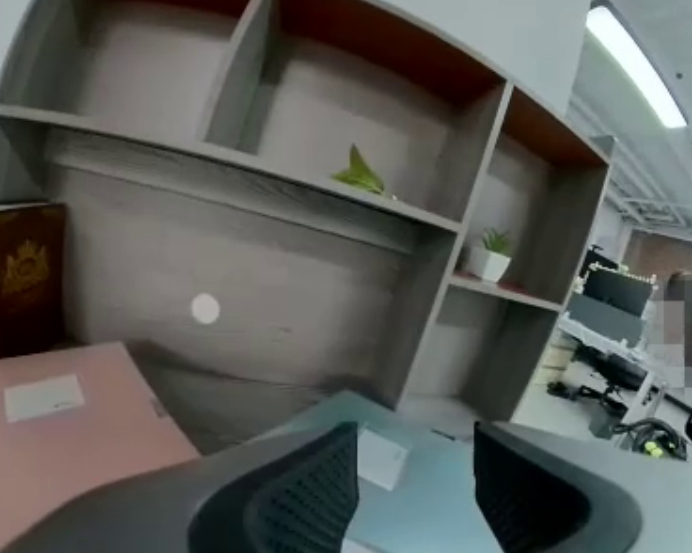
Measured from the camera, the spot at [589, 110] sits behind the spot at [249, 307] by 1448 mm.
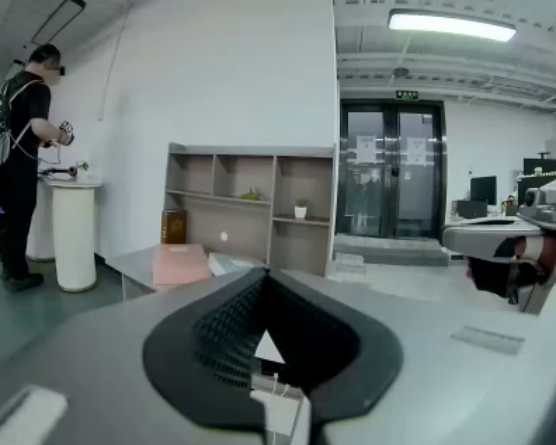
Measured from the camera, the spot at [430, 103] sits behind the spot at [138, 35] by 1674 mm.
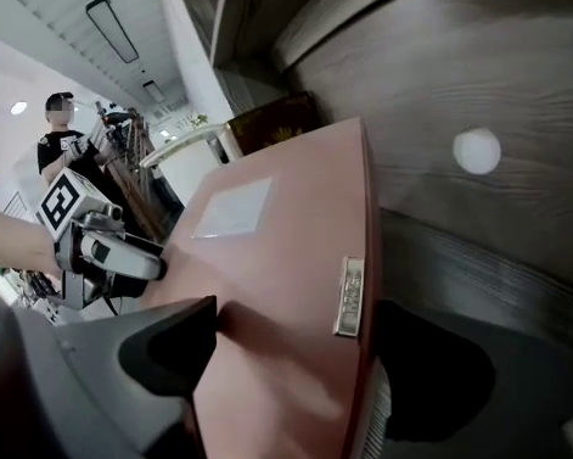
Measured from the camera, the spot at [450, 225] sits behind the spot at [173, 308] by 122 mm.
